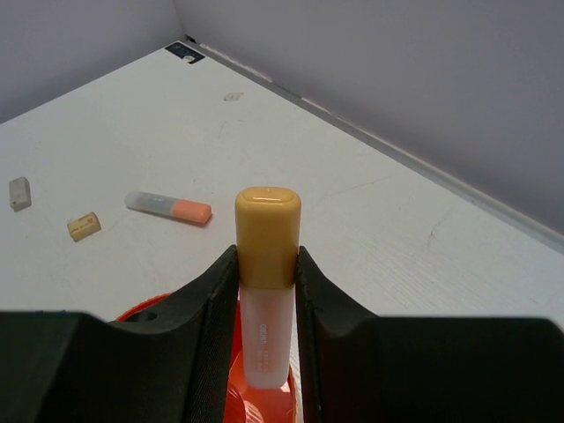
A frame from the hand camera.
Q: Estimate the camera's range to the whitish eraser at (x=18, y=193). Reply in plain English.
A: The estimated depth of the whitish eraser at (x=18, y=193) from the camera is 46.1 cm.
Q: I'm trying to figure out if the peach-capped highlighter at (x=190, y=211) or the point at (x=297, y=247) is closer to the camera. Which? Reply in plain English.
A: Between the peach-capped highlighter at (x=190, y=211) and the point at (x=297, y=247), the one more in the foreground is the point at (x=297, y=247).
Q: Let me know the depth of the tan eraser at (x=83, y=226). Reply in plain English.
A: The scene depth at the tan eraser at (x=83, y=226) is 41.0 cm.
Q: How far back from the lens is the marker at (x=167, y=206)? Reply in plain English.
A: From the viewpoint of this photo, the marker at (x=167, y=206) is 41.1 cm away.
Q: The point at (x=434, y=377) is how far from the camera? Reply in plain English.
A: The range from the camera to the point at (x=434, y=377) is 3.0 cm.
